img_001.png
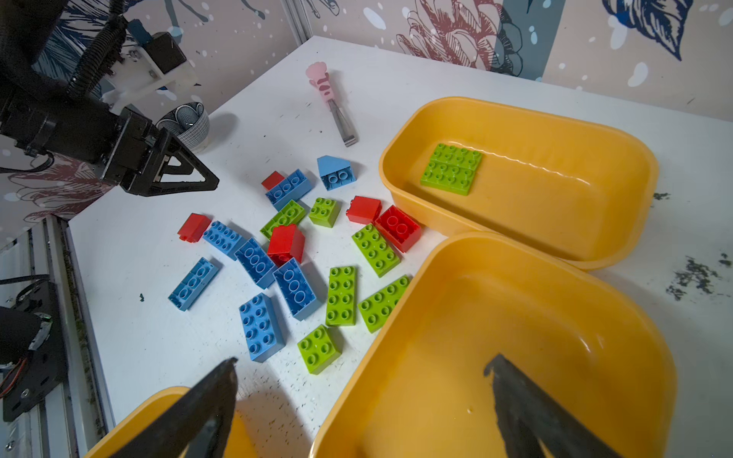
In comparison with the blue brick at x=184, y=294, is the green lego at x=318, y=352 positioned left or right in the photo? right
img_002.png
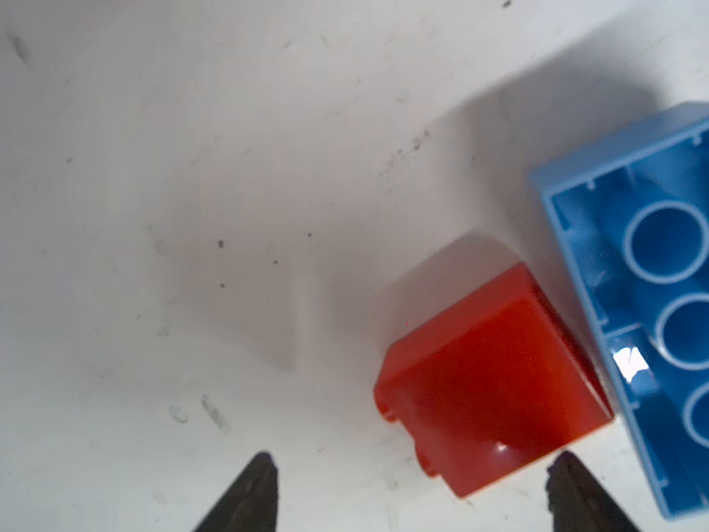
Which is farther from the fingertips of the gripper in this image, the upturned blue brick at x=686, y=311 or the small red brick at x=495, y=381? the upturned blue brick
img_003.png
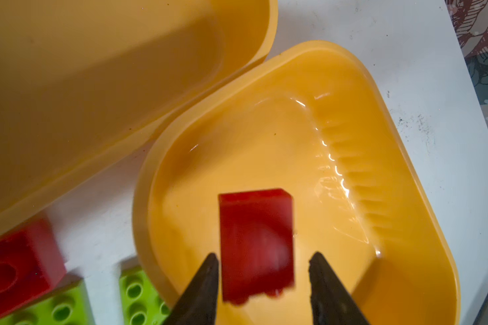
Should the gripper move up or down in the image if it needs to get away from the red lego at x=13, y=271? up
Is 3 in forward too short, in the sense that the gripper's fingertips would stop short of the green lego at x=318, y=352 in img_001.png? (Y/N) Y
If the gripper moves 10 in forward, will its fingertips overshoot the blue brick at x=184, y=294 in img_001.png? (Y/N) Y
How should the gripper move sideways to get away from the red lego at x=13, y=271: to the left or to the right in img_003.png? right
